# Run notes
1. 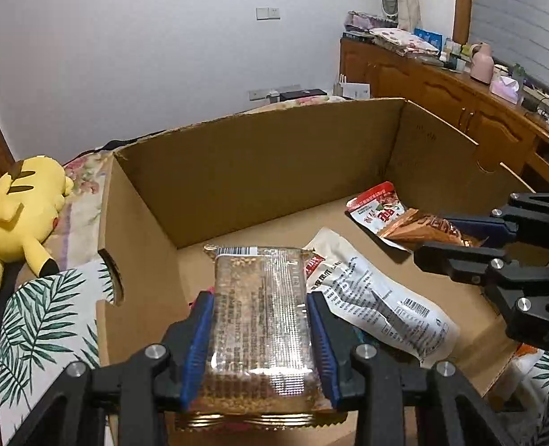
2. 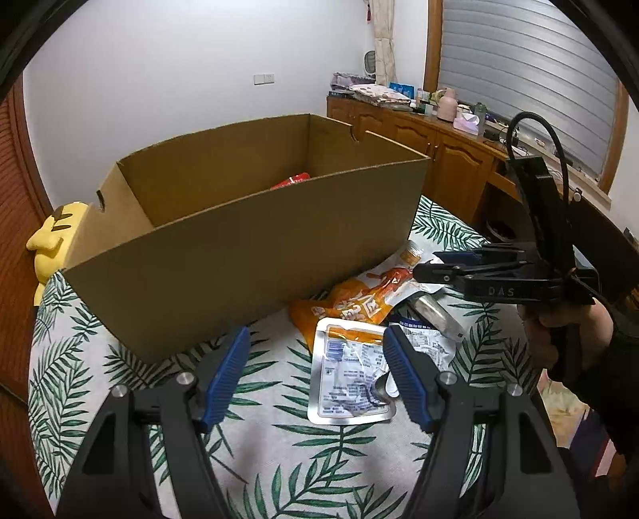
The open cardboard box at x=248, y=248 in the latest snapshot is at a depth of 15.6 cm.
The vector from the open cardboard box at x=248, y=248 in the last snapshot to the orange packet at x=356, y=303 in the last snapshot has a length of 10.7 cm.
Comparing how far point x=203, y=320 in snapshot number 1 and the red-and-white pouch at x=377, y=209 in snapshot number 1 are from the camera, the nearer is point x=203, y=320 in snapshot number 1.
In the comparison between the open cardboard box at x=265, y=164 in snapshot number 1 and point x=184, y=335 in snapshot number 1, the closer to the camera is point x=184, y=335 in snapshot number 1.
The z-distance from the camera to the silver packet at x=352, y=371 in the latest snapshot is 16.9 cm.
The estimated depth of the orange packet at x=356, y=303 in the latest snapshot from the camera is 21.3 cm.
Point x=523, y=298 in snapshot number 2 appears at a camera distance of 12.8 cm.
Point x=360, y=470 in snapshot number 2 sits 12.6 cm from the camera.
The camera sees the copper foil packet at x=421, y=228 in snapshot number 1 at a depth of 14.2 cm.
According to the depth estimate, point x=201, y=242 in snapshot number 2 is 13.2 cm from the camera.
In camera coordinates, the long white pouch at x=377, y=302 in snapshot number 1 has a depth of 21.5 cm.
